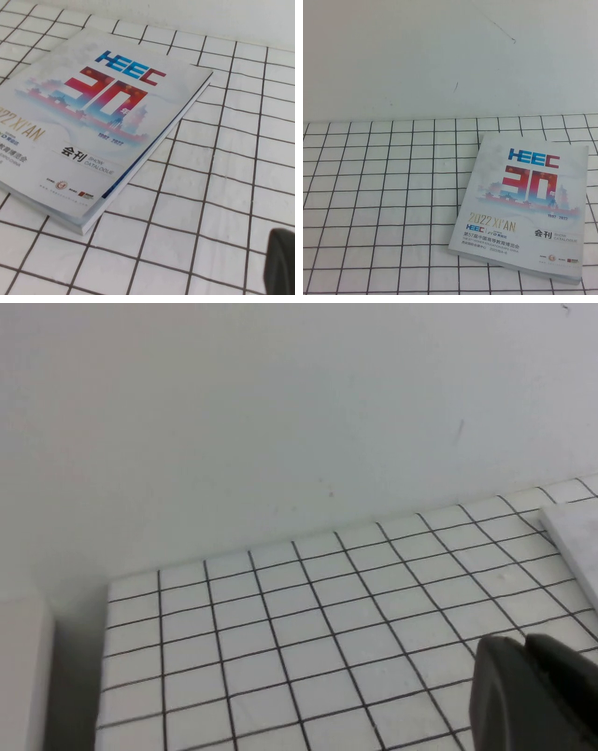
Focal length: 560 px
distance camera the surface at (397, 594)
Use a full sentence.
The camera's distance to the surface at (397, 594) comes out to 0.512 m.
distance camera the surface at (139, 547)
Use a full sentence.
The camera's distance to the surface at (139, 547) comes out to 0.572 m.
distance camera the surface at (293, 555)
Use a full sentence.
The camera's distance to the surface at (293, 555) comes out to 0.585 m.
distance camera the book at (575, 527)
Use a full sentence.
The camera's distance to the book at (575, 527) comes out to 0.550 m.
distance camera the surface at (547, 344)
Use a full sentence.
The camera's distance to the surface at (547, 344) comes out to 0.552 m.
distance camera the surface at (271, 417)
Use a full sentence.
The camera's distance to the surface at (271, 417) comes out to 0.527 m.
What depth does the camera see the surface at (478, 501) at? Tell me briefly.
The surface at (478, 501) sits 0.629 m from the camera.
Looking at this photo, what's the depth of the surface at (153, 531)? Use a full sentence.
The camera is separated from the surface at (153, 531) by 0.566 m.
